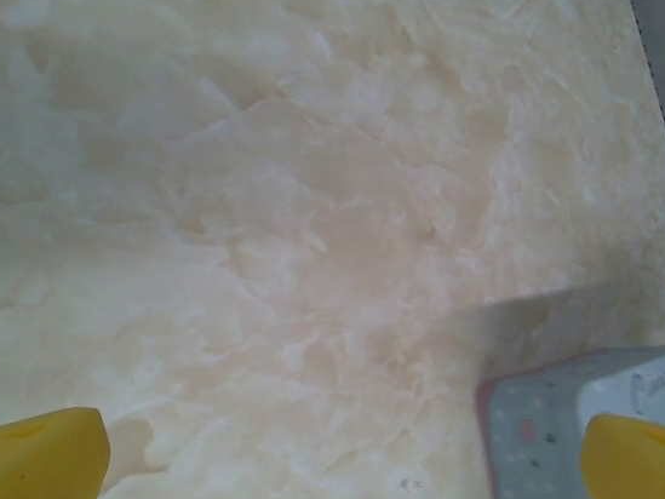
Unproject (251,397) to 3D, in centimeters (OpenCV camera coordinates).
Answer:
(-4.0, 7.3, 23.4)

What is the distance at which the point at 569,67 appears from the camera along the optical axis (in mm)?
450

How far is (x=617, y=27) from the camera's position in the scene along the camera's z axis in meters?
0.518

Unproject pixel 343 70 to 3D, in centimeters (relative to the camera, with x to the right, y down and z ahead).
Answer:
(0.7, -11.5, 30.9)

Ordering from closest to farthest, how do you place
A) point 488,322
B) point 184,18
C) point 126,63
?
point 126,63, point 184,18, point 488,322

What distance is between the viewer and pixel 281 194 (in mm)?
268

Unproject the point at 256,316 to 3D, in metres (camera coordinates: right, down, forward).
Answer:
(-0.039, 0.034, 0.244)

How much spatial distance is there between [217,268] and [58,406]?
0.090m

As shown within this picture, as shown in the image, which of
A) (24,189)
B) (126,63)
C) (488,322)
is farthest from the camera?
(488,322)

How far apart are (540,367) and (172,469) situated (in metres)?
0.259

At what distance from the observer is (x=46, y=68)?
221mm

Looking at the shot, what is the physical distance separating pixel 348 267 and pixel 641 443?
0.208 metres

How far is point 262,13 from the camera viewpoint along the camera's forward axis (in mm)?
287

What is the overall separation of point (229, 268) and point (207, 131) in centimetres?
7.4

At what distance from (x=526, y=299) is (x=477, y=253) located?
0.184 ft

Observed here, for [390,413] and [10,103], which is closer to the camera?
[10,103]

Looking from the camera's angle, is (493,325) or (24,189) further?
(493,325)

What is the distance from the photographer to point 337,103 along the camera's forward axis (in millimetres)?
301

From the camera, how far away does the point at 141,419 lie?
0.682ft

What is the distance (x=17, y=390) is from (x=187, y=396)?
67 mm

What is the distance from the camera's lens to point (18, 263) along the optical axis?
19.9cm

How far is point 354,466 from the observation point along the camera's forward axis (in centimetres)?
25.3

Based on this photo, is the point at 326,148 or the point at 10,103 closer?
the point at 10,103
